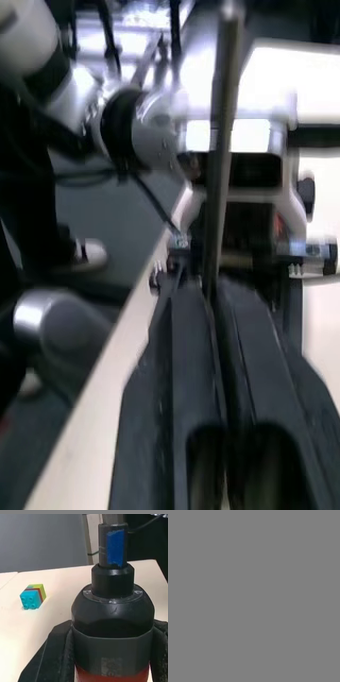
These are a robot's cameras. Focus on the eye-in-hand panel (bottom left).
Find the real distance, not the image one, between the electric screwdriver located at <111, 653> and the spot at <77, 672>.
~0.9 inches
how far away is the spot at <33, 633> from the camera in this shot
~13.6 inches
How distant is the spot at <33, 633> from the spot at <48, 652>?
~11.3 inches
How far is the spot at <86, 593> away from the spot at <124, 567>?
~0.7 inches
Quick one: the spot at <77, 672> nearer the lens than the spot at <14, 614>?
yep
